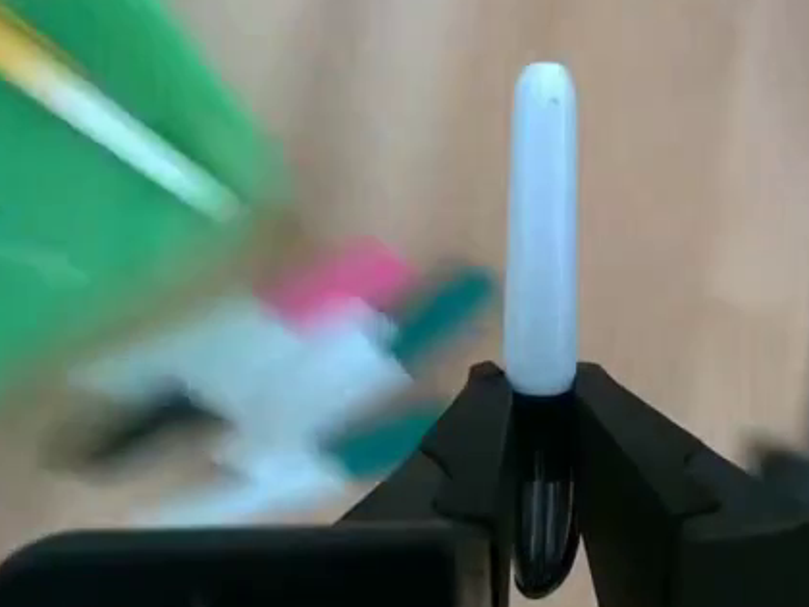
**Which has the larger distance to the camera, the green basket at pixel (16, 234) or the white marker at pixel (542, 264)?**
The green basket is the farther one.

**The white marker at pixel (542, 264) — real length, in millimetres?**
52 millimetres, roughly.

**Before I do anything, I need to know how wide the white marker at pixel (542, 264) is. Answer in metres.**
I'd estimate 0.010 metres.

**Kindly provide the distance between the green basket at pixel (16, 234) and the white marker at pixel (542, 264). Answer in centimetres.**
That's roughly 15.3 centimetres.

